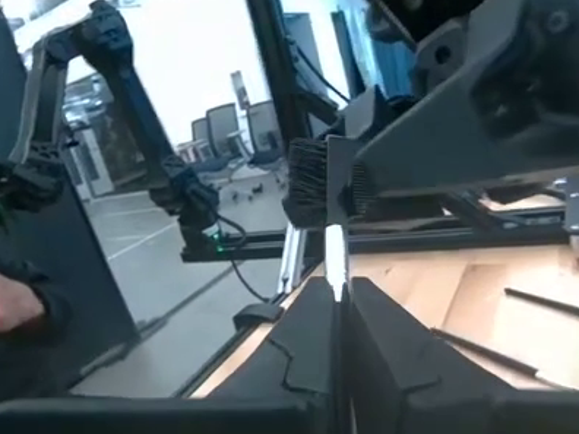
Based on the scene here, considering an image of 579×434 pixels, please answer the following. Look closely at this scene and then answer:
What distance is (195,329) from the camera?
8.087 ft

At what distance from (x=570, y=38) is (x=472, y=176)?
47 millimetres

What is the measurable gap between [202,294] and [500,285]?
2584mm

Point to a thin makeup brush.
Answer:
(331,238)

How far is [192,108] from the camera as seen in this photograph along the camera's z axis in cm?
475.0

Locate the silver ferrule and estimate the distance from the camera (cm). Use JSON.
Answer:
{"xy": [334, 278], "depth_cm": 10.4}

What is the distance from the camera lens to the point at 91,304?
233.3 centimetres

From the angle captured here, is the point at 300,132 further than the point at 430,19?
Yes

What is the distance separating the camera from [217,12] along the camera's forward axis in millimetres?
4484

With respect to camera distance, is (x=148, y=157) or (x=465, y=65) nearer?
(x=465, y=65)

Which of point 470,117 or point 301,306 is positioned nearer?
point 301,306

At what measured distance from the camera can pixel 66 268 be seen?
2251 mm

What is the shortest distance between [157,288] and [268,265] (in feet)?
8.771

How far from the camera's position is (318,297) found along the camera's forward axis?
0.302 feet

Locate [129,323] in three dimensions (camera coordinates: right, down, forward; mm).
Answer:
(-839, 560, 2481)

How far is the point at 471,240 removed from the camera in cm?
55.5

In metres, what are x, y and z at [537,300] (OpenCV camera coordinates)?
(0.219, 0.074, 0.416)

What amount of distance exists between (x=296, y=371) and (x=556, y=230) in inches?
20.89

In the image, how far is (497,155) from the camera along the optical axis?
12.9 centimetres
